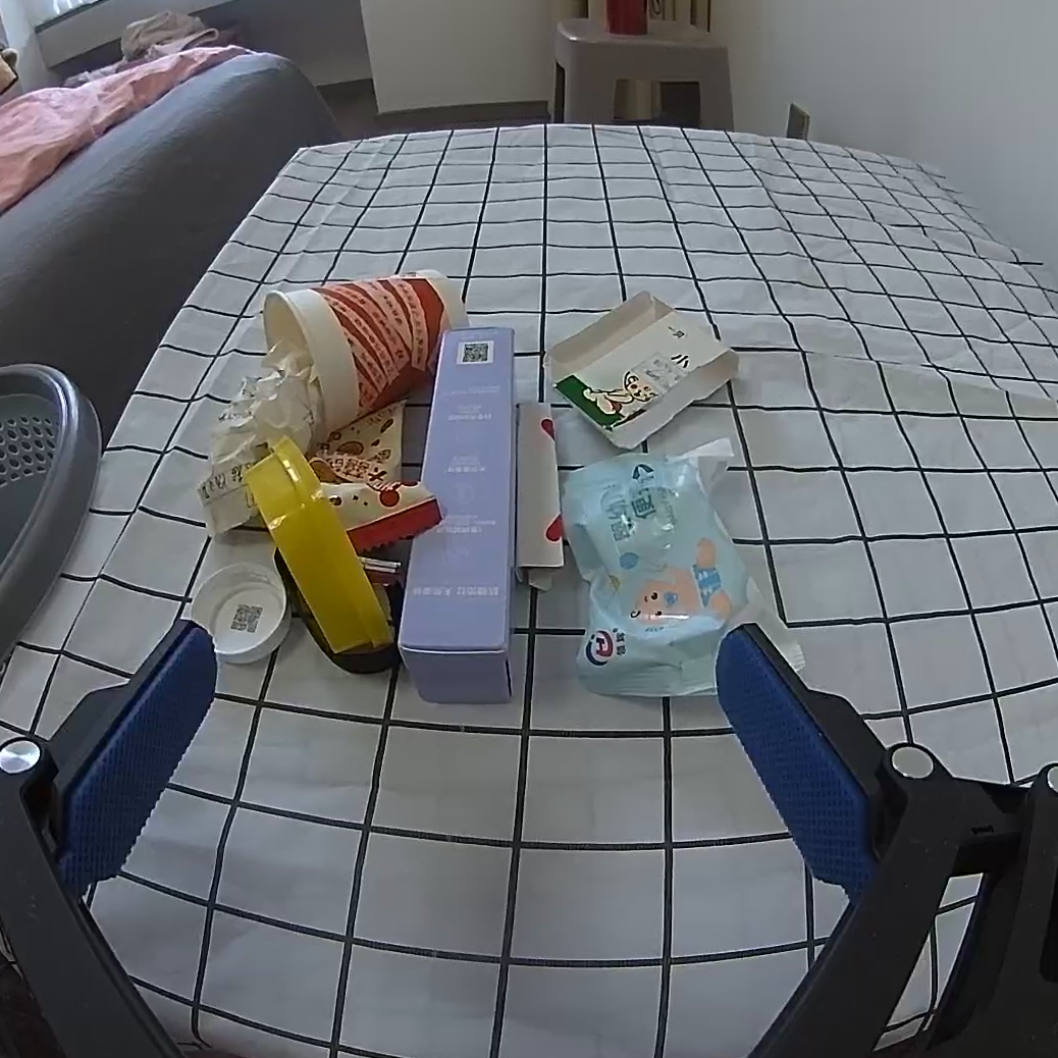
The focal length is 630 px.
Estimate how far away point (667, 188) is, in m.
0.46
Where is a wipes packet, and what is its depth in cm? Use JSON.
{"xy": [656, 559], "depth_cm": 20.3}
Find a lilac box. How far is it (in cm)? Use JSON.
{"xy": [458, 586], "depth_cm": 18.5}
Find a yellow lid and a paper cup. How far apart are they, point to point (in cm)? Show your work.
Yellow lid: at (327, 572), depth: about 17.2 cm
Paper cup: at (367, 337), depth: about 25.7 cm
Gap across the image: about 8.2 cm
Depth gap = 25.7 - 17.2 = 8.5 cm
Distance = sqrt(gap across the image^2 + depth gap^2) = sqrt(8.2^2 + 8.5^2) = 11.8 cm
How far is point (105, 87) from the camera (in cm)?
81.8
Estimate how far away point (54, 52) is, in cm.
178.5
